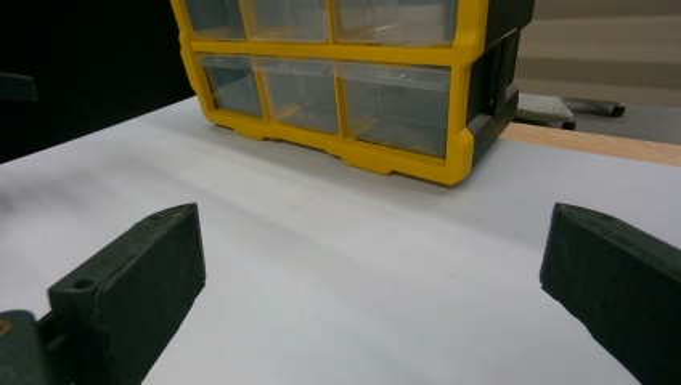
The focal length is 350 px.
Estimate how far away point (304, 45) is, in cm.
33.9
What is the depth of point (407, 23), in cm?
27.2
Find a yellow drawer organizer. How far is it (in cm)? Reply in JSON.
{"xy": [370, 81], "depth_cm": 30.8}
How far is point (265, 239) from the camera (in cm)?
28.4
